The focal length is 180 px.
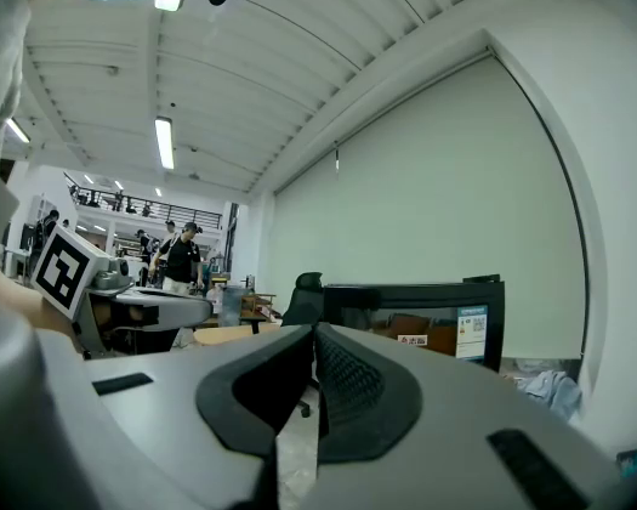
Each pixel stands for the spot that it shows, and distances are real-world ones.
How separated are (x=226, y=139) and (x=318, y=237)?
6.650ft

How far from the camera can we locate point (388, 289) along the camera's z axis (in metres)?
0.353

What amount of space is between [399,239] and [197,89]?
257.4 cm

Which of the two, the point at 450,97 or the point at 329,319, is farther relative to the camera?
the point at 450,97

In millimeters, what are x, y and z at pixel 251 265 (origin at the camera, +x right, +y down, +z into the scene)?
(-1264, 209, 3369)

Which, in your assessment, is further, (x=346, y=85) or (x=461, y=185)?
(x=346, y=85)

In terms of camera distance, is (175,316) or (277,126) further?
(277,126)

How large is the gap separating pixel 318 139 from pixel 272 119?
69.3 centimetres

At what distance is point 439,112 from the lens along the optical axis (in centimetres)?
97.0

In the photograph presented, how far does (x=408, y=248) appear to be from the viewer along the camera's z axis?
47.84 inches

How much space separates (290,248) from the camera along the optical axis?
2.585m

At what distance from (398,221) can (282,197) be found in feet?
7.424

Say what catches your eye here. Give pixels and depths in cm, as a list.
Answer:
- fridge (430, 317): 32.3 cm

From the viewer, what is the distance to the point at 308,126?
1964 millimetres

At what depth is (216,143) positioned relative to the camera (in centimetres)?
229.2

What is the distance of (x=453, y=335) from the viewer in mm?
305

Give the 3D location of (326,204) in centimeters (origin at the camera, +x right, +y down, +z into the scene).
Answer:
(9.6, -56.8, 200.7)

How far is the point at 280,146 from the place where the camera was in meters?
2.452
